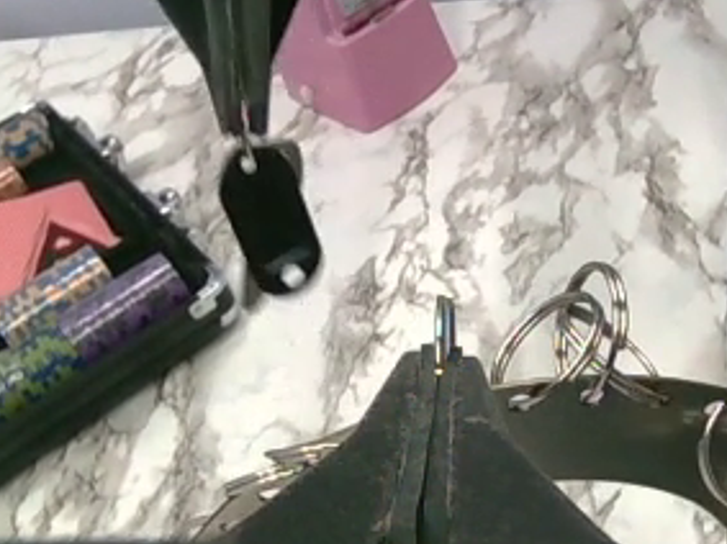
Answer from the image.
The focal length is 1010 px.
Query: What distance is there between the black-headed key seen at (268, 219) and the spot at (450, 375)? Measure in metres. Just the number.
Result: 0.155
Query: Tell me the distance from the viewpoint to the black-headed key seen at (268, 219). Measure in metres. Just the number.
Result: 0.283
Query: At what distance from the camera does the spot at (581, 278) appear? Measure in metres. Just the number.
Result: 0.530
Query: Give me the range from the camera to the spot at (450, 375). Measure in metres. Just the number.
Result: 0.135
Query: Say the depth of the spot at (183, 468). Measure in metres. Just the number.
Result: 0.523
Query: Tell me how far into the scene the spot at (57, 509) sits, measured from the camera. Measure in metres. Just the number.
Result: 0.527
